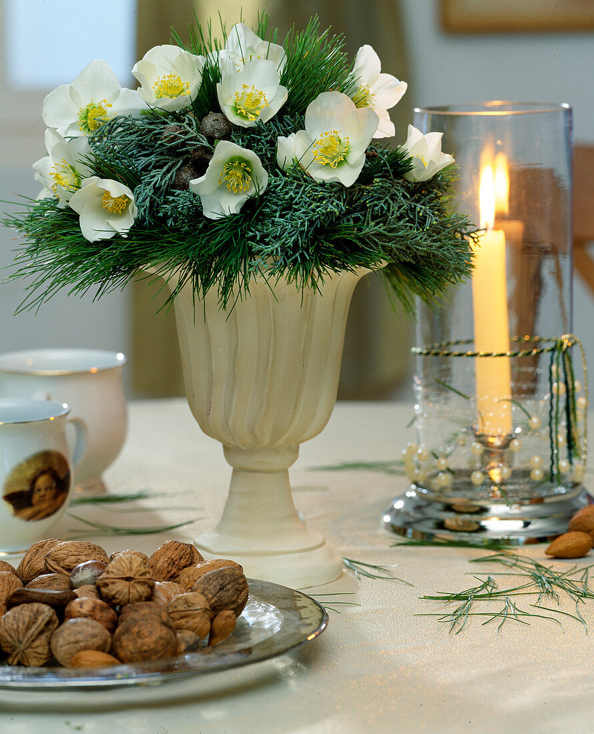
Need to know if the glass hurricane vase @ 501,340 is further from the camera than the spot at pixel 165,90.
Yep
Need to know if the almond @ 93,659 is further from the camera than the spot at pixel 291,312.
Nope
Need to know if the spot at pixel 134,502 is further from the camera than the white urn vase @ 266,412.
Yep
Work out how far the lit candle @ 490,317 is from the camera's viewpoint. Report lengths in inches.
Approx. 43.9 inches
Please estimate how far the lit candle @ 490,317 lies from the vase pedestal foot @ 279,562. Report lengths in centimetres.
Approx. 26.6 centimetres
